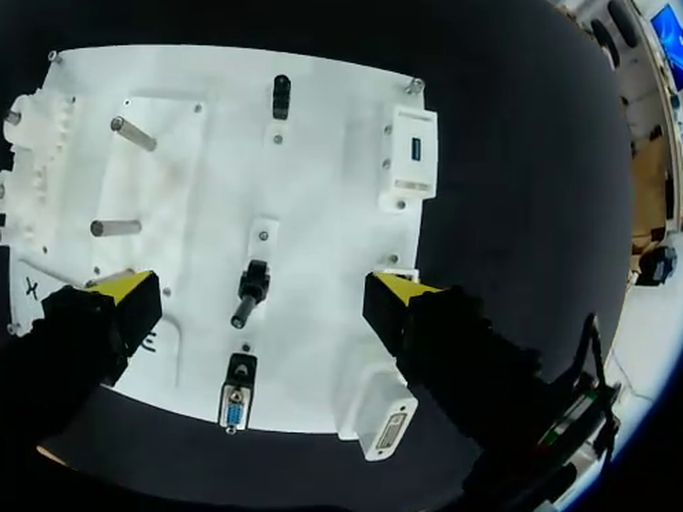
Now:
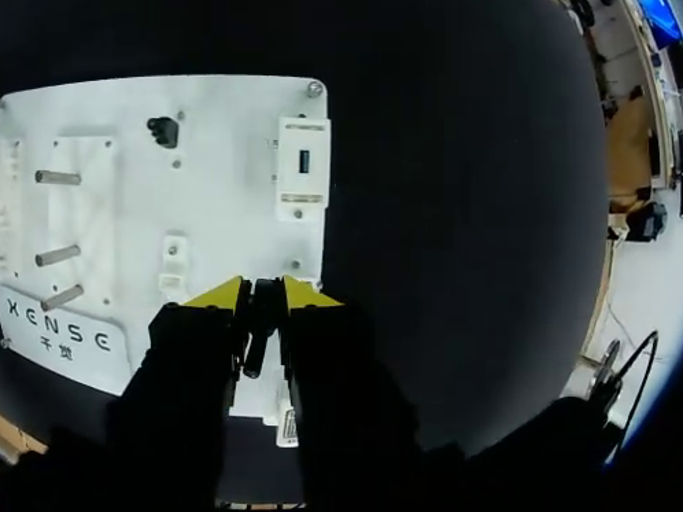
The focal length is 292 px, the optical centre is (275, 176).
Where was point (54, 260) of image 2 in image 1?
[111, 232]
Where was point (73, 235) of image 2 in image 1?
[135, 208]
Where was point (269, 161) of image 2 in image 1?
[374, 148]
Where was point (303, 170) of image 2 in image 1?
[415, 158]
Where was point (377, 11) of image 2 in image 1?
[460, 26]
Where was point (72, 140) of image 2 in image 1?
[150, 101]
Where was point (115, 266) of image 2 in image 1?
[184, 249]
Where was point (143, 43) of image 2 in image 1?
[239, 17]
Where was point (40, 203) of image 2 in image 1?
[94, 169]
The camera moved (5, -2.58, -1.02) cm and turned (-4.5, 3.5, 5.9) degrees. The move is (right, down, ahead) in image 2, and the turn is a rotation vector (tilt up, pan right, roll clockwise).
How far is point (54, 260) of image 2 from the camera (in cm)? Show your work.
In image 1: (111, 232)
Lens distortion: too large to triangulate
Depth ≈ 13.6 cm
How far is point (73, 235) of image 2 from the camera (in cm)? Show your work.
In image 1: (135, 208)
Lens distortion: too large to triangulate
Depth ≈ 16.8 cm
